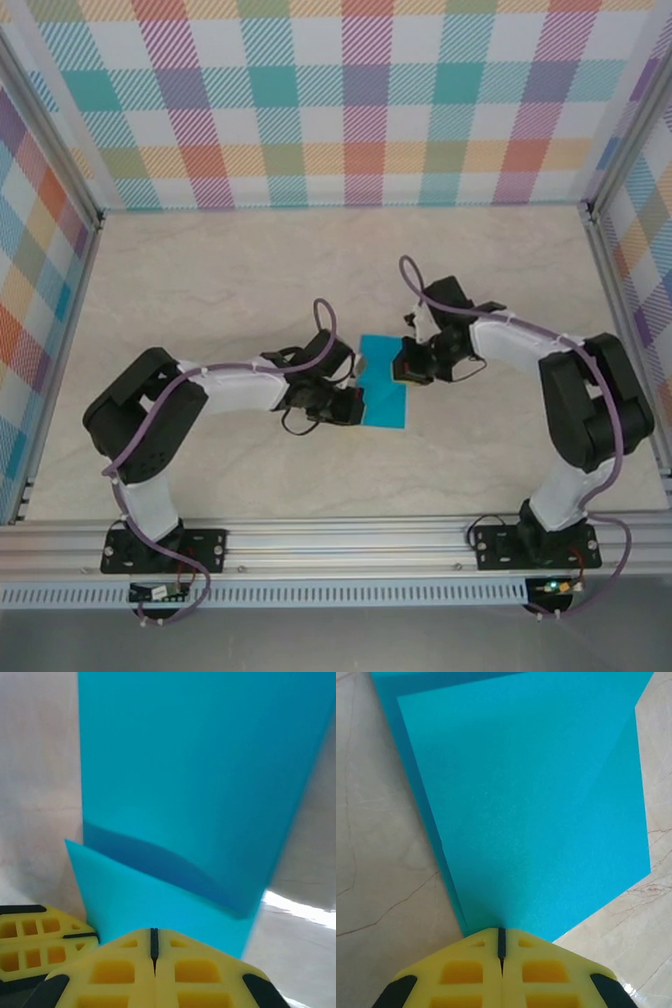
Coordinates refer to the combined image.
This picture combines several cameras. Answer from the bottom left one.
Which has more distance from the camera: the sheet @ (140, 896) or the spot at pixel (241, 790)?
sheet @ (140, 896)
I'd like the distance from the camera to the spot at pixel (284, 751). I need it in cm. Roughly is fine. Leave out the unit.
9
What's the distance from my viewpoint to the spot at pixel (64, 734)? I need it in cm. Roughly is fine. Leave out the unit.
13
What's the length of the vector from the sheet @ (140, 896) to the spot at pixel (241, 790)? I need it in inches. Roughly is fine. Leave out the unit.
3
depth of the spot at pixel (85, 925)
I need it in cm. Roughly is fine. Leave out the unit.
17
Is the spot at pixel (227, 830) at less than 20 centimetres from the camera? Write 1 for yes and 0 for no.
1
